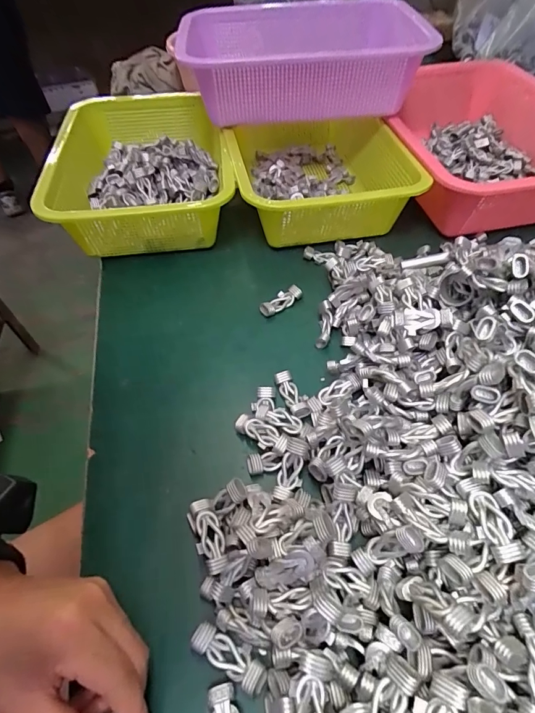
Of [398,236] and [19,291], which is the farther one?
[19,291]

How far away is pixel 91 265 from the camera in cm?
161.2

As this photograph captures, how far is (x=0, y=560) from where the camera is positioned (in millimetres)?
234

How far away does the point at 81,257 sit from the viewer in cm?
159.5

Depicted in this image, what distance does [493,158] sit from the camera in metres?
0.509

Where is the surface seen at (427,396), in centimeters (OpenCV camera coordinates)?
(10.9, 2.7, 27.2)

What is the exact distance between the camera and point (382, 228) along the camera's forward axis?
441 millimetres

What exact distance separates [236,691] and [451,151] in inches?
24.05

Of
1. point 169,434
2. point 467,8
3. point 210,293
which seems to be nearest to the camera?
point 169,434

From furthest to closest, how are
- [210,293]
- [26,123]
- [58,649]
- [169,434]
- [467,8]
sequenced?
[26,123] > [467,8] > [210,293] > [169,434] > [58,649]

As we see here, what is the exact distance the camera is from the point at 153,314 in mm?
387

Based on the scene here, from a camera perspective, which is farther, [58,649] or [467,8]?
[467,8]

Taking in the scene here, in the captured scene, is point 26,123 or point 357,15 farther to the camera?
point 26,123

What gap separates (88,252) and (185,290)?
115 millimetres

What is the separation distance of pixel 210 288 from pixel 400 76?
296 millimetres

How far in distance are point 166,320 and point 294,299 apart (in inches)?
4.95

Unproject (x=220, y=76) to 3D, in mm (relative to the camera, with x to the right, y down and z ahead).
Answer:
(-46, -278, 395)

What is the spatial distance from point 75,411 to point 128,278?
83.7 cm

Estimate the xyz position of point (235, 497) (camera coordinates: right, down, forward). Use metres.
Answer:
(-0.021, 0.093, 0.265)

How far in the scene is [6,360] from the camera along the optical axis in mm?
1189

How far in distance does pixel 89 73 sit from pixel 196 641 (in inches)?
78.63

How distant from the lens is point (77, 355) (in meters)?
1.249

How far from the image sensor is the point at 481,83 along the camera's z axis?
565 millimetres
